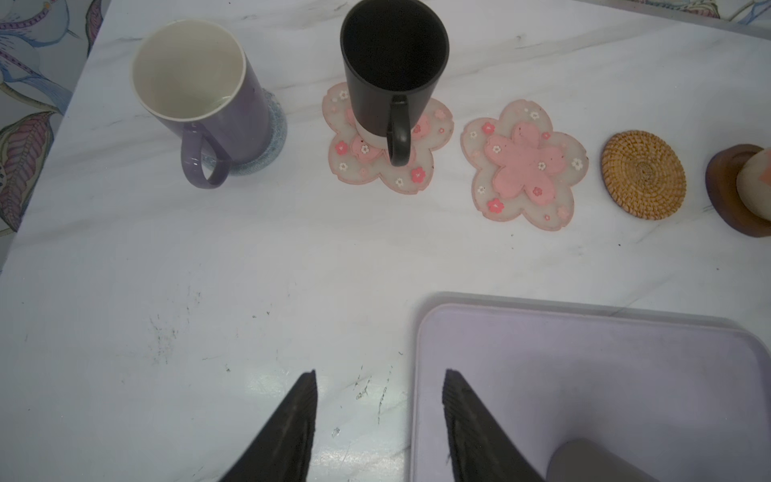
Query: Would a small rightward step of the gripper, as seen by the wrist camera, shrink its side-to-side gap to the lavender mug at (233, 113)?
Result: No.
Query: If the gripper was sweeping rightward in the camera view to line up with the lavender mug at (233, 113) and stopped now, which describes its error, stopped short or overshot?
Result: Overshot.
